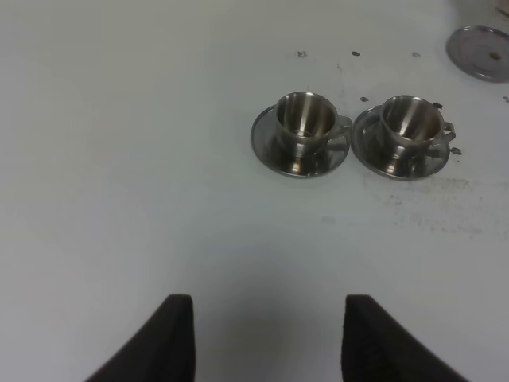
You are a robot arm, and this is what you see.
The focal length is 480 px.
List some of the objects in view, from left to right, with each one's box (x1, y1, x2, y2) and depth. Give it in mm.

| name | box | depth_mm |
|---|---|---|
| metal saucer | [251, 106, 350, 178] | 440 |
| metal cup | [273, 92, 352, 158] | 442 |
| metal saucer | [352, 106, 450, 181] | 447 |
| metal cup | [379, 96, 456, 159] | 444 |
| metal saucer | [446, 26, 509, 83] | 533 |

